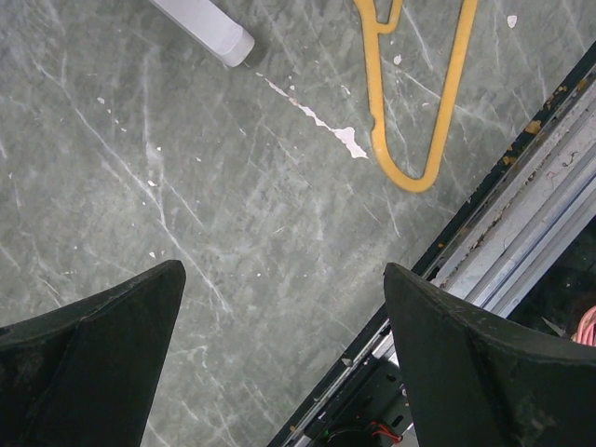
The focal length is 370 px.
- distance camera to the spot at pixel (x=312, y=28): 12 inches
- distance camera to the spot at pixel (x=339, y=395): 15 inches
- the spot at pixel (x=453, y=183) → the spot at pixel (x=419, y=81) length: 4 inches
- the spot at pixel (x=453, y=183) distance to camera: 14 inches
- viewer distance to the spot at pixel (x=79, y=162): 13 inches
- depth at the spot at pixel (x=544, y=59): 13 inches
